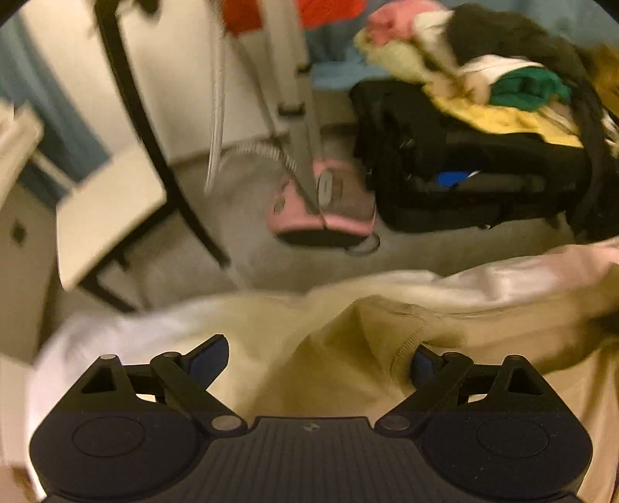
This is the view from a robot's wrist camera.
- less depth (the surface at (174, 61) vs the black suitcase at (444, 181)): the black suitcase at (444, 181)
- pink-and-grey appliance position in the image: (329, 204)
